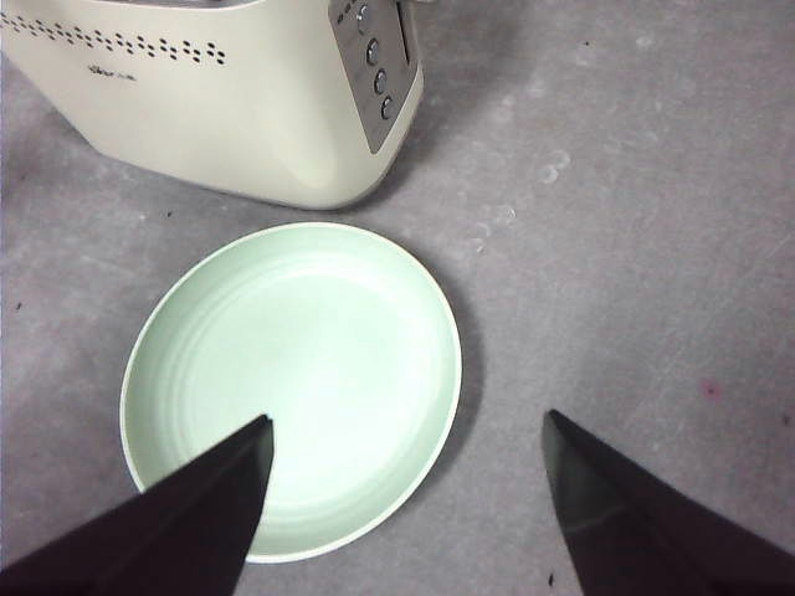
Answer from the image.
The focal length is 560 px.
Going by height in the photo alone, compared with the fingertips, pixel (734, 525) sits lower.
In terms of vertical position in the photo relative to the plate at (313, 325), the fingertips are further down.
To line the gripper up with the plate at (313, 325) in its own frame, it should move 6.1 centimeters left and 7.5 centimeters down.
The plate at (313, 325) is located 24.3 centimeters from the end effector's fingertips.
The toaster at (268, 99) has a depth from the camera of 28.8 centimeters.
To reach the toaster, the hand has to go left.
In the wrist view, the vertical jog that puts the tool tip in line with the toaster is 6.2 centimeters up.
